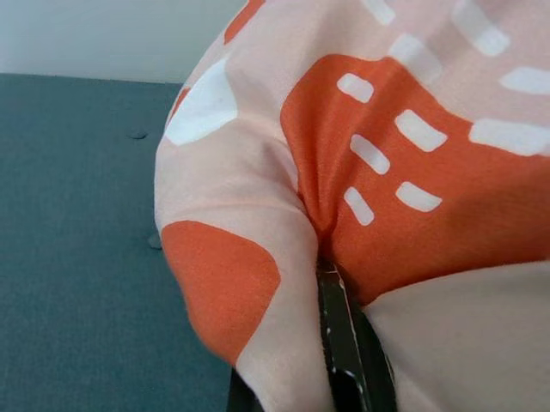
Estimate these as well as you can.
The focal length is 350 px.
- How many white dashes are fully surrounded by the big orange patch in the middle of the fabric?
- Five white dashes
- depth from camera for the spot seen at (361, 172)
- Its depth is about 0.090 m.
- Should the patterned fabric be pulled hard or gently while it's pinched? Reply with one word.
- Gently
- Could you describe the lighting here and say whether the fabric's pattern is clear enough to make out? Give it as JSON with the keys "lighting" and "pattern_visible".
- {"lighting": "soft and somewhat dim", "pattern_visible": true}
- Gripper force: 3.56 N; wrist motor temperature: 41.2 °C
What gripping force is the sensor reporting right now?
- 3.56 N
